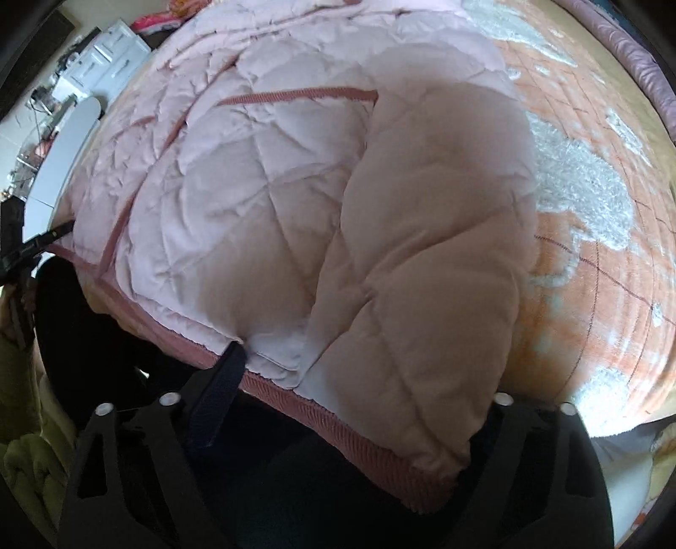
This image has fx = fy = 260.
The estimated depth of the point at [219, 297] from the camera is 5 in.
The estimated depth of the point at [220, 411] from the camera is 3 in.
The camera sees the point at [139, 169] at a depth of 7 in.
